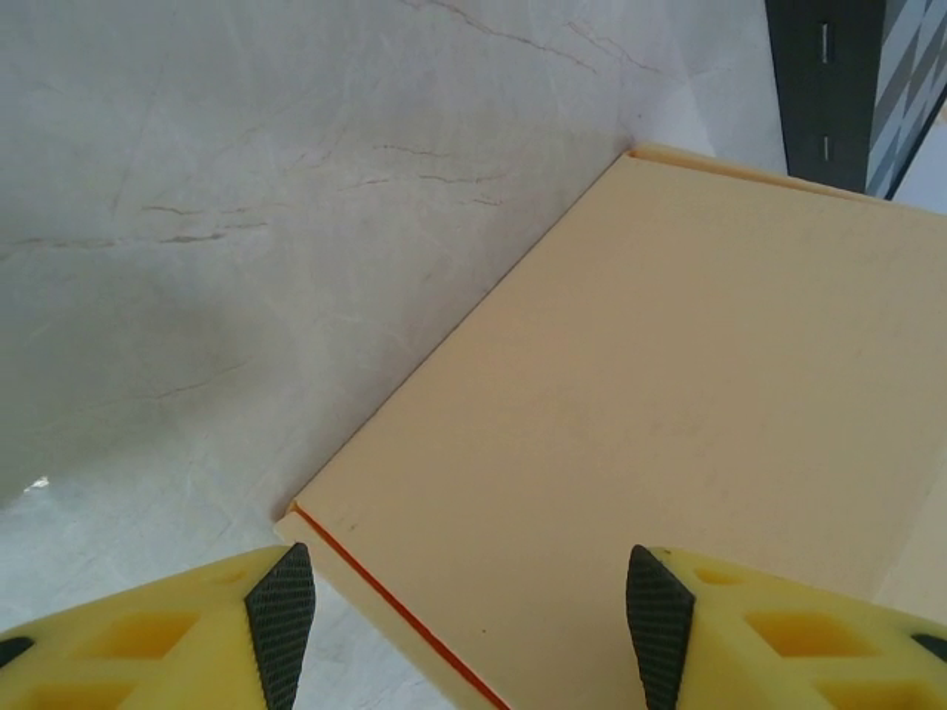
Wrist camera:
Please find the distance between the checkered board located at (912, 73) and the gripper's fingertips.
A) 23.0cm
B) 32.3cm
B)

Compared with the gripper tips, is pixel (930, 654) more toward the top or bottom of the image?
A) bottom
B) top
A)

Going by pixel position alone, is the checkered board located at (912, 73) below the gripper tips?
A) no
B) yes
A)

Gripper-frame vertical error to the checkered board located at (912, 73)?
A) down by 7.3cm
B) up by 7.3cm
B)

